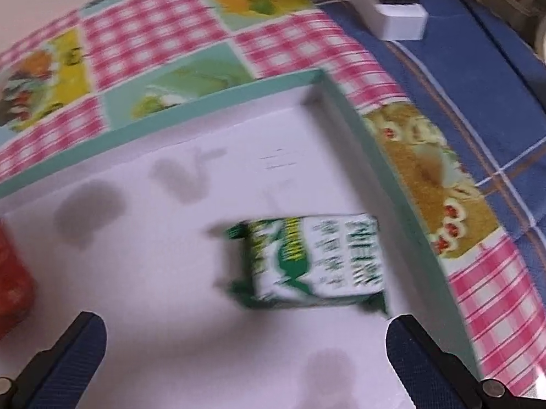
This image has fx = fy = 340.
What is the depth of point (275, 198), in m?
0.197
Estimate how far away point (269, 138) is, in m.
0.214
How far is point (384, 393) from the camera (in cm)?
14.8
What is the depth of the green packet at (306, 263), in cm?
16.1
